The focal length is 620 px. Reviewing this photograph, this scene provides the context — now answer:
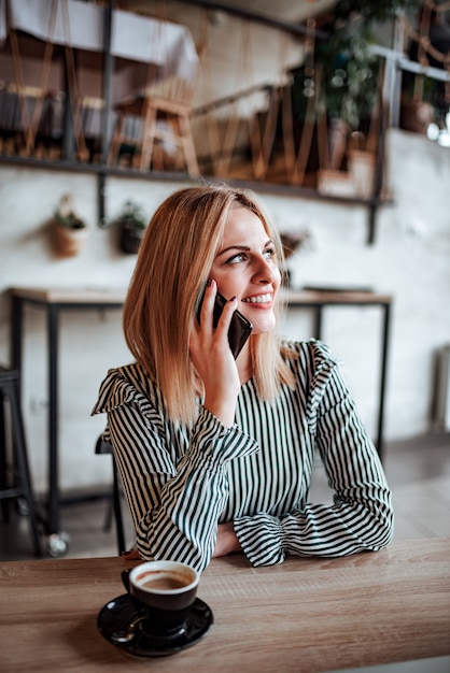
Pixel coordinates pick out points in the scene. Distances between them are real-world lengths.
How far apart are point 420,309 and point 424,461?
1.19 m

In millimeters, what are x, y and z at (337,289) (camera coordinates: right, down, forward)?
(668, -278, 3656)

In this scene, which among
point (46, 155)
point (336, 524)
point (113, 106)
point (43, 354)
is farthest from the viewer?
point (113, 106)

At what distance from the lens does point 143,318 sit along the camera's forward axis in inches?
50.4

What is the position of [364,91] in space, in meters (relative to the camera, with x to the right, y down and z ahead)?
(0.96, -1.68, 4.22)

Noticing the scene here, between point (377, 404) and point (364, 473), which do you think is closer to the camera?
point (364, 473)

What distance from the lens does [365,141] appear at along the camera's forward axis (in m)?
4.70

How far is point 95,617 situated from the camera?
2.50 feet

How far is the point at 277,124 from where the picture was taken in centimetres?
523

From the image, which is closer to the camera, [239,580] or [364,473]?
[239,580]

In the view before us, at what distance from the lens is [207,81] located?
7.64 metres

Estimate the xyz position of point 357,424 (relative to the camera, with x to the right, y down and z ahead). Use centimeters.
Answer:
(28, 18, 129)

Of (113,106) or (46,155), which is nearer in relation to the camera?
(46,155)

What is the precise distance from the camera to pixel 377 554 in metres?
1.02

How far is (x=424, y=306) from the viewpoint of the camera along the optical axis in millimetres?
4648

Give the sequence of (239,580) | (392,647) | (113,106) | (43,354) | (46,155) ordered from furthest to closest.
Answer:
(113,106) → (46,155) → (43,354) → (239,580) → (392,647)

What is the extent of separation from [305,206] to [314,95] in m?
0.83

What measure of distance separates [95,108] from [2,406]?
2644 mm

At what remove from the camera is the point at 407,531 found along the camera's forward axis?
290 centimetres

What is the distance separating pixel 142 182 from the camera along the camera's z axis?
340 cm

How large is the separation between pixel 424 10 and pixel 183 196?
15.4ft

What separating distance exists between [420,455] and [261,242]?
334 centimetres

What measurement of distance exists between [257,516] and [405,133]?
398 centimetres
